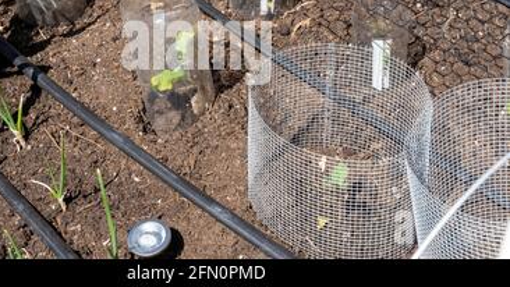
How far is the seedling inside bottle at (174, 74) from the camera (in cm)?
290.2
